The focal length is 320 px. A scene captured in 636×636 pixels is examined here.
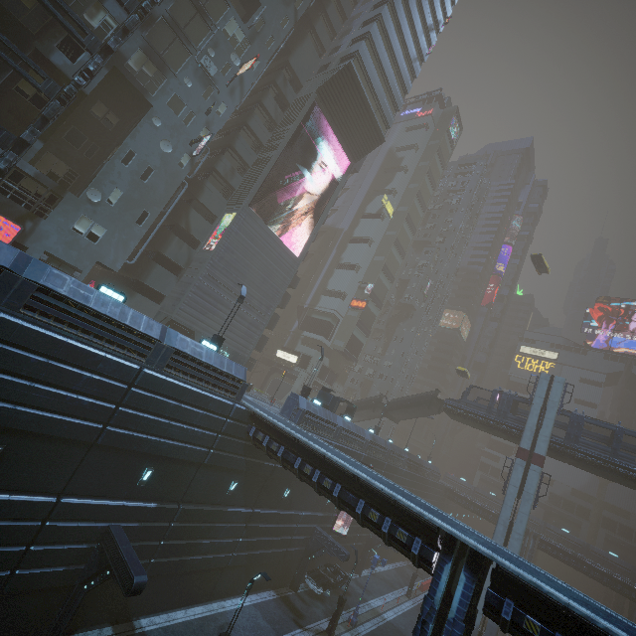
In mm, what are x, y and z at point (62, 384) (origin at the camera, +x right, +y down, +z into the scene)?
(-10065, 2599, 12508)

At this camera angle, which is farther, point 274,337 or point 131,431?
point 274,337

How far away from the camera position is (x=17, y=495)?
12211 millimetres

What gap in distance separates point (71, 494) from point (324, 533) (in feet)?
66.6

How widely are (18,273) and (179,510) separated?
548 inches

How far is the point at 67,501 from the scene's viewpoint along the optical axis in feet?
43.9

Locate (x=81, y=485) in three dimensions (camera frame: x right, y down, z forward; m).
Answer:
(-10.29, 7.30, 13.86)

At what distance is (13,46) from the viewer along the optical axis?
1712 centimetres

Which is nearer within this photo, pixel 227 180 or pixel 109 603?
pixel 109 603

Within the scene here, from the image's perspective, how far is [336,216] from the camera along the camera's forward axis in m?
68.4

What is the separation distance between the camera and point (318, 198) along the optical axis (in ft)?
134

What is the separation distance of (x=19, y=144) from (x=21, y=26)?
7095mm

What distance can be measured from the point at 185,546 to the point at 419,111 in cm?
8388

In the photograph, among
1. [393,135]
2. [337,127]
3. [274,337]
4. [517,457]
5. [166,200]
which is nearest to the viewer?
[166,200]

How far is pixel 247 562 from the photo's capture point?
22.2 m

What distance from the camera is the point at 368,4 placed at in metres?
37.1

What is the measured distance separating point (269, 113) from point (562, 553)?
2675 inches

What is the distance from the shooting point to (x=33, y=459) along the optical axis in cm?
1245

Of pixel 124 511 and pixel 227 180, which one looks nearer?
pixel 124 511

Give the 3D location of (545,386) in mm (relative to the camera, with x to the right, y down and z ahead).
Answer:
(23029, 6904, 32250)

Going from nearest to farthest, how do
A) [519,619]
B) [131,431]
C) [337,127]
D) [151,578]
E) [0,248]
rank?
[519,619] → [0,248] → [131,431] → [151,578] → [337,127]

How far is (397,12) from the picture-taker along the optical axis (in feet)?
117

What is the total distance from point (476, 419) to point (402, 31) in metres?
45.5
